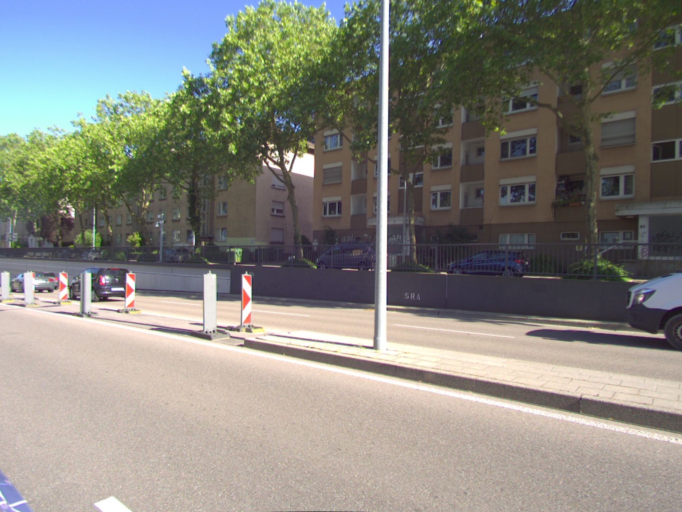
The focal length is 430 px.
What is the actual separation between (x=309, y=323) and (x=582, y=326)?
7.15m

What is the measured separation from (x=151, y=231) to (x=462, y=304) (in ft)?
166

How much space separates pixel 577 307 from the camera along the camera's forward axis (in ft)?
39.9

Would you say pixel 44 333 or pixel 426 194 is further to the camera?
pixel 426 194

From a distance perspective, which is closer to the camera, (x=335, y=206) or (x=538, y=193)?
(x=538, y=193)

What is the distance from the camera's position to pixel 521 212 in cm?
2607

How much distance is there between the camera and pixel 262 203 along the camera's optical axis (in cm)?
4251

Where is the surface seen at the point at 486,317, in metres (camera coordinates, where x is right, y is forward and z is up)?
(4.39, 13.08, -1.80)

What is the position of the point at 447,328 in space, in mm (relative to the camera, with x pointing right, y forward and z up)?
(2587, 10514, -1718)

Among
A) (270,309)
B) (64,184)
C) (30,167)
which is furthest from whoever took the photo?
(30,167)

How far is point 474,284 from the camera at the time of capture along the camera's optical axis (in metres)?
14.0

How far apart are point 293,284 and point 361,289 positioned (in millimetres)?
3789

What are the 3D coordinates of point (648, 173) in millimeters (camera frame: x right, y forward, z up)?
(15530, 22310, 4039)

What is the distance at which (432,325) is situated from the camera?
11074 millimetres

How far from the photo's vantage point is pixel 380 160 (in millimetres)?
6197

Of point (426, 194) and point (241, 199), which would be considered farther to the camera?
point (241, 199)

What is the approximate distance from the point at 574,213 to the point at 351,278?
14.9m

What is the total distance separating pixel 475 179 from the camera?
91.4 ft

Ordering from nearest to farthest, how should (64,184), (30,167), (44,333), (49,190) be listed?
(44,333) < (64,184) < (49,190) < (30,167)

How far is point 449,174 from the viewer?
28.9 metres

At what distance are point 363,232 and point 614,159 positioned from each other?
1668 centimetres

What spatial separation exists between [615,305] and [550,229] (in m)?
14.5

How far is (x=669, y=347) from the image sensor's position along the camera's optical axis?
8233mm
